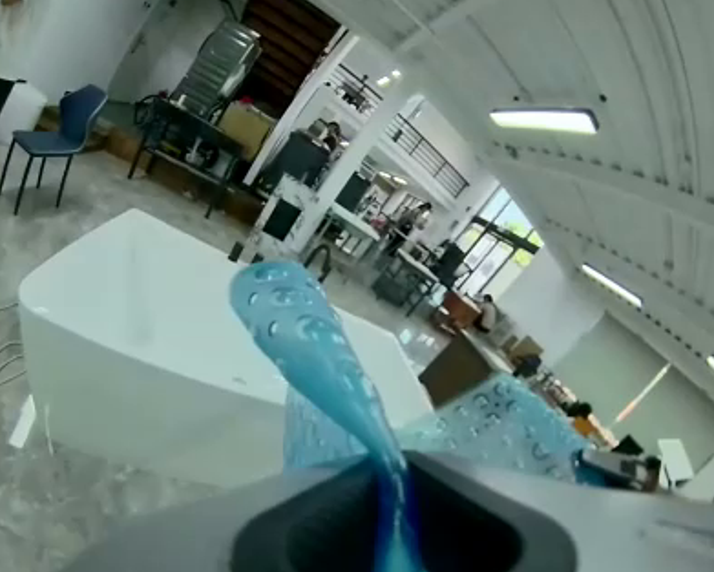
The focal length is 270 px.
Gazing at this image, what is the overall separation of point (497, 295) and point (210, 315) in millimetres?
7933

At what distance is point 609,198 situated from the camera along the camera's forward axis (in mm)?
2840

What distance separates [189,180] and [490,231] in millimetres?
7722

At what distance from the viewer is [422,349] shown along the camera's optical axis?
410.0 cm

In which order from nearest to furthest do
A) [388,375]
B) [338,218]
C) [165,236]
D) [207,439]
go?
[207,439], [165,236], [388,375], [338,218]

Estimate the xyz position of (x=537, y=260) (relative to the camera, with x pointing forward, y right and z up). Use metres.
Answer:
(7.189, 5.302, 0.869)

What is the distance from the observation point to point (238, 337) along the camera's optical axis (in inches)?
59.95

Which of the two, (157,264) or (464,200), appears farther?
(464,200)

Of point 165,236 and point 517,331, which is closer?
point 165,236

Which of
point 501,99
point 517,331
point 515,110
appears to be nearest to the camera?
point 515,110

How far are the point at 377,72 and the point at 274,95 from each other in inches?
209.91

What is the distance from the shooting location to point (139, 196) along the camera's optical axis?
2687mm

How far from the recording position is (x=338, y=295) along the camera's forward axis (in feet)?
12.765

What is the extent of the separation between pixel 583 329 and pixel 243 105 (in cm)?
833.8

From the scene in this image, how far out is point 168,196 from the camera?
3127mm

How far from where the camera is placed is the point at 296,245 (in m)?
4.138

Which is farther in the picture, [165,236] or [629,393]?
[629,393]

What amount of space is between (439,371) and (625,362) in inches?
238.57

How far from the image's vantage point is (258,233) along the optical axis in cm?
350.5

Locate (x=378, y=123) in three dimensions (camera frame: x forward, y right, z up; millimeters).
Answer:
(3760, 282, 2372)

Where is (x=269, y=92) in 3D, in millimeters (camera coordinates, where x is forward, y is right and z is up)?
(4786, -1727, 3760)

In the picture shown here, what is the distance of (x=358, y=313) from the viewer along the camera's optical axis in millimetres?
3806

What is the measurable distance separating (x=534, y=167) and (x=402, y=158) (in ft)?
19.999
